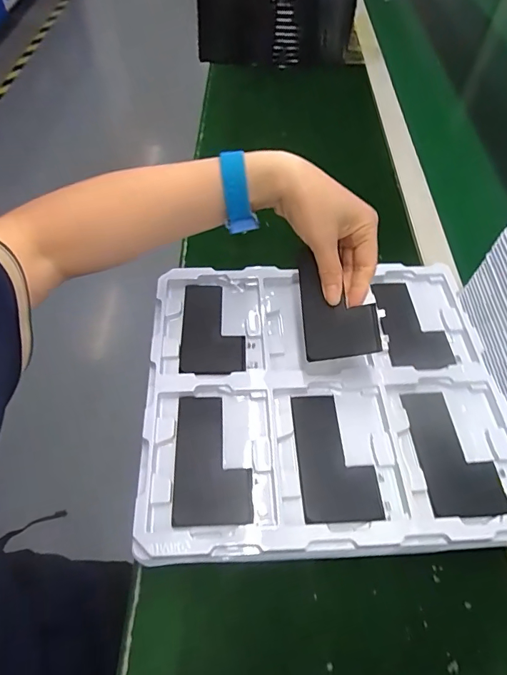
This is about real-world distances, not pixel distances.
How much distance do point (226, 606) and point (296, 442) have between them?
0.134 metres

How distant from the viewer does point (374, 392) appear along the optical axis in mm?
390

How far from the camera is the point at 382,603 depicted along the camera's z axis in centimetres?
32.9

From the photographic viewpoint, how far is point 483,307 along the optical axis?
432 millimetres

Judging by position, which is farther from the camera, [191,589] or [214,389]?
[214,389]

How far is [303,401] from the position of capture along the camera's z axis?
0.387 metres

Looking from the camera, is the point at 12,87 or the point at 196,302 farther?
the point at 12,87

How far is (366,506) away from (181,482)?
147 mm

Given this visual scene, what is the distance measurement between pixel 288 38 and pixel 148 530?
2.826ft

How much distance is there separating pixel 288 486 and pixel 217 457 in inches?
2.47

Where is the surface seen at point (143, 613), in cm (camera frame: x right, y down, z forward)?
(-8.2, 20.4, 31.9)

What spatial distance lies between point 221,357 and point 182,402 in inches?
2.29

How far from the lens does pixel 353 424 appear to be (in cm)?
37.6

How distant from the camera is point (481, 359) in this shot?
0.411m

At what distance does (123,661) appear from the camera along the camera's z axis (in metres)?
0.302

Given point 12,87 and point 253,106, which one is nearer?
point 253,106

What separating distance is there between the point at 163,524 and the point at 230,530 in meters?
0.050

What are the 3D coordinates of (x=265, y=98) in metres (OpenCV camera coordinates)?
(0.024, -0.494, 0.893)

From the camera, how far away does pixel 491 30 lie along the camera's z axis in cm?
123.5

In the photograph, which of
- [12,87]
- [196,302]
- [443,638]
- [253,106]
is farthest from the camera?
[12,87]

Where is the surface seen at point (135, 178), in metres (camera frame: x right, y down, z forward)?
(-0.093, -0.125, 0.340)

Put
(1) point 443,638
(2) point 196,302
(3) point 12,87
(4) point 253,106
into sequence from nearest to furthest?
(1) point 443,638 < (2) point 196,302 < (4) point 253,106 < (3) point 12,87

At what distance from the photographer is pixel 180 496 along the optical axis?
33.8 centimetres
